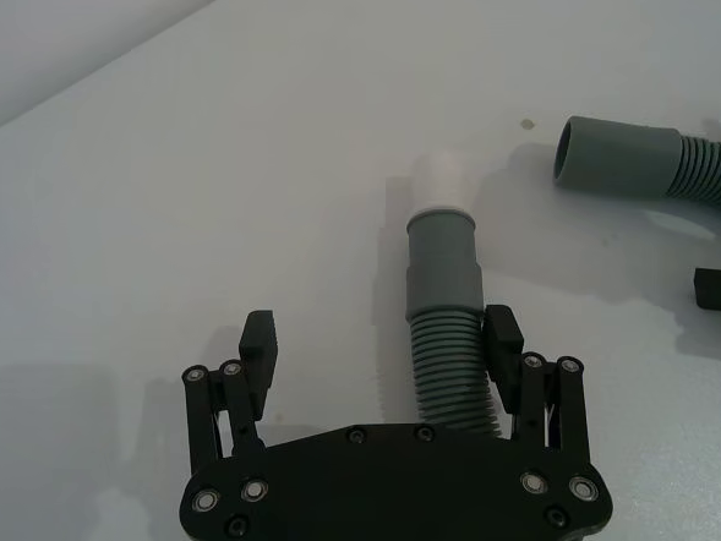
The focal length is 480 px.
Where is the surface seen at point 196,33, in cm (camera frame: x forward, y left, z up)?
(20.0, 6.9, 10.0)

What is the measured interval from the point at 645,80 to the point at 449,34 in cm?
8.5

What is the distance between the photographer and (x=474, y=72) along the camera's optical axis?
7.62 inches

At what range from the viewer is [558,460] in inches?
3.54

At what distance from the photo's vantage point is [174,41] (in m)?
0.20

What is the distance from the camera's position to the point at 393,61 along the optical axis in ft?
0.63

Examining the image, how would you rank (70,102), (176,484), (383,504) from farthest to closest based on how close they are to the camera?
(70,102) → (176,484) → (383,504)

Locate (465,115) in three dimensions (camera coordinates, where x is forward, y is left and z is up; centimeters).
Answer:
(18.2, -4.0, 5.9)

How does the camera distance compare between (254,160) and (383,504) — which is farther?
(254,160)

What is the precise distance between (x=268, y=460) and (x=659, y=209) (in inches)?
6.23

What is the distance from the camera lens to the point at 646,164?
0.15 metres

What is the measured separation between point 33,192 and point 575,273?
0.594 ft

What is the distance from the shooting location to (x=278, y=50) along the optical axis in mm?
194

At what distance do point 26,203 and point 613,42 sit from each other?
241mm

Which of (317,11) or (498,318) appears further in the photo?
(317,11)

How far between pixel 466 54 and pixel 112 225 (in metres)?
0.15

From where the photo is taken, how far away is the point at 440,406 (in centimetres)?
13.3

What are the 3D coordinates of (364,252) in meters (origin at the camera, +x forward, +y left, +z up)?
(0.154, -0.001, 0.006)

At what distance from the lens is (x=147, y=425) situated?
129 mm

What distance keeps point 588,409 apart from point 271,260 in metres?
0.10

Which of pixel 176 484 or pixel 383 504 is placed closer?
pixel 383 504

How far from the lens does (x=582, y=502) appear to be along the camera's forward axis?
0.08 meters

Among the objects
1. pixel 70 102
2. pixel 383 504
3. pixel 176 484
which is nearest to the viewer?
pixel 383 504
